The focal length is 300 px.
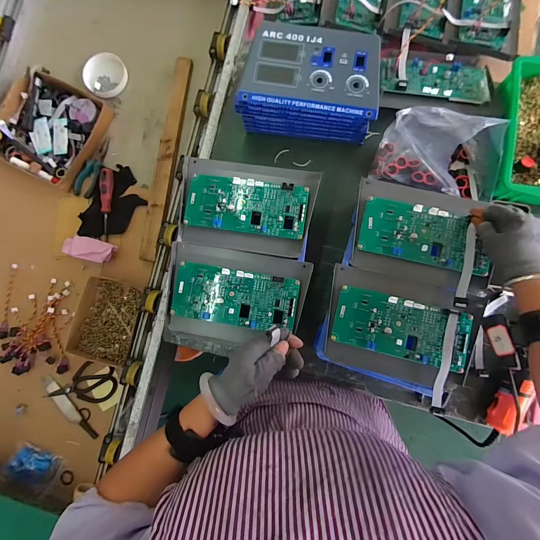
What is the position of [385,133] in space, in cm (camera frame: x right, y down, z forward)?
(22.2, -26.2, 57.6)

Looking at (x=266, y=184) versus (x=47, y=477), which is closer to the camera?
(x=266, y=184)

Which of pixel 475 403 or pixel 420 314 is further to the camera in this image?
pixel 475 403

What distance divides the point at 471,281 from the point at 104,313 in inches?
27.72

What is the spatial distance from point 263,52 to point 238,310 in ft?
1.406

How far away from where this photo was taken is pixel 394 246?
0.467 metres

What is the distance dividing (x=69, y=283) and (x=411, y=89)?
0.811 metres

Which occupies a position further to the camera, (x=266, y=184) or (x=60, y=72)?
(x=60, y=72)

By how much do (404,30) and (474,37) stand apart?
0.448ft

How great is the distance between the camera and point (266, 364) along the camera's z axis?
0.357 m

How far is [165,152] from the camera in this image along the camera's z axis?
677mm

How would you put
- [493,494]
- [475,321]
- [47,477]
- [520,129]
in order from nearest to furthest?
[493,494] < [475,321] < [520,129] < [47,477]

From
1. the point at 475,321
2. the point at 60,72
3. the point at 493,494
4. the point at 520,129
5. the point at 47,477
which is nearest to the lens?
the point at 493,494

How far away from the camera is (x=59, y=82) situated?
70.4cm

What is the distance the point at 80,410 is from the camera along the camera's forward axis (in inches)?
25.51

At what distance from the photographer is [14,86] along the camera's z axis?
0.721m

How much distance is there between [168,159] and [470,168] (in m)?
0.617

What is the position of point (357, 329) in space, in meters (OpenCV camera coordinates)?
(0.134, 0.091, 0.460)

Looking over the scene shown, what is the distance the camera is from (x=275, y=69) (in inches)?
19.58

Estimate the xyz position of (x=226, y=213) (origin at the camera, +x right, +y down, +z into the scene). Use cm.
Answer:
(-7.2, -9.4, 49.5)

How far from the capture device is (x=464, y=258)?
0.454 meters

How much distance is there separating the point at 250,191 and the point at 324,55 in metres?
0.258

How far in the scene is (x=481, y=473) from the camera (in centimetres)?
25.3
